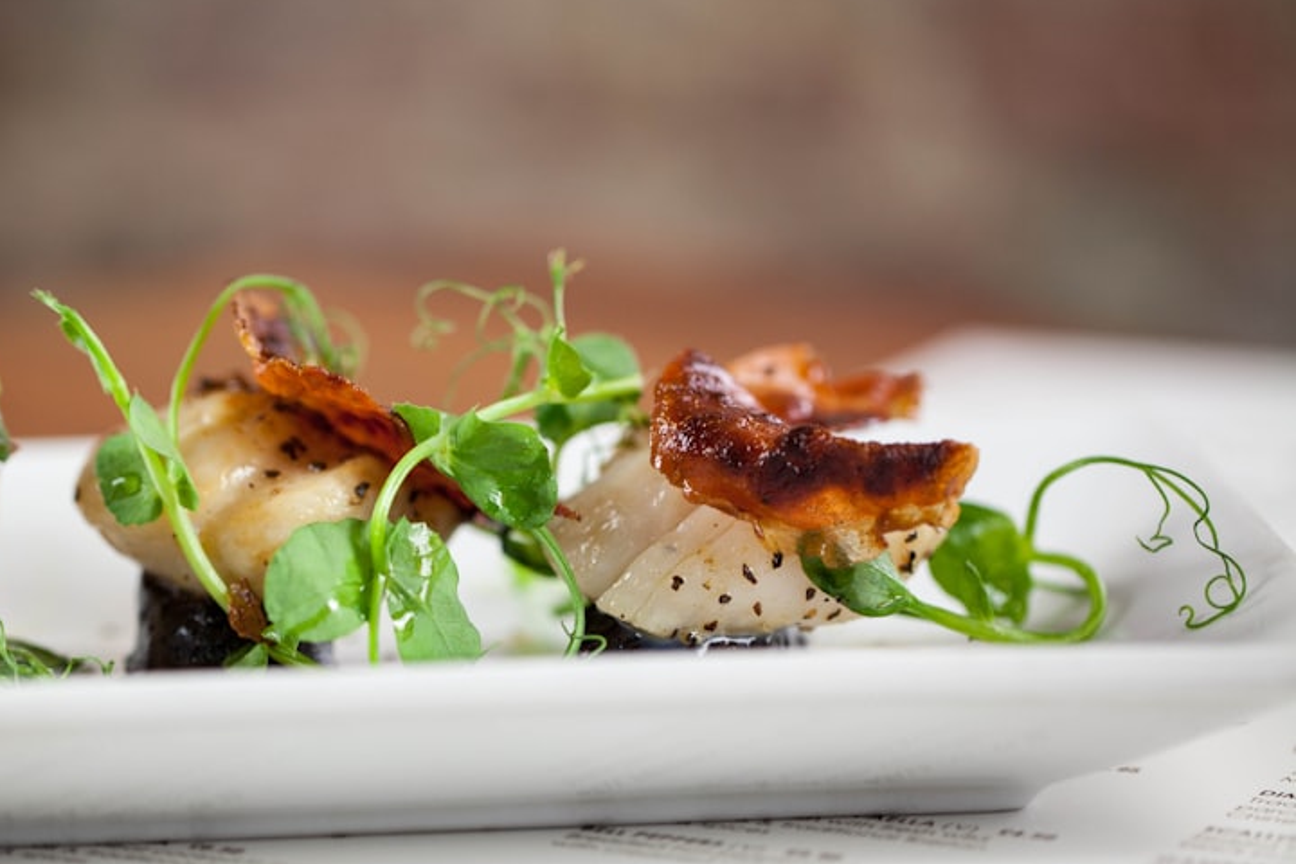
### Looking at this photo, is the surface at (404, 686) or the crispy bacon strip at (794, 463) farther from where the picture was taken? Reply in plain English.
Of the surface at (404, 686) and the crispy bacon strip at (794, 463), the camera is farther from the crispy bacon strip at (794, 463).

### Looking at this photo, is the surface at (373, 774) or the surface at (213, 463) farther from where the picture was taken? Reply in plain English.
Of the surface at (373, 774) and the surface at (213, 463), the camera is farther from the surface at (213, 463).

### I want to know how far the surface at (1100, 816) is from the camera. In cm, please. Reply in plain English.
Measured from the camera, the surface at (1100, 816) is 30.9 centimeters away.

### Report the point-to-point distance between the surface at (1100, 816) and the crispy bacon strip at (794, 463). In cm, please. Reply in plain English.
The 3D distance between the surface at (1100, 816) and the crispy bacon strip at (794, 463) comes to 5.3 centimeters.

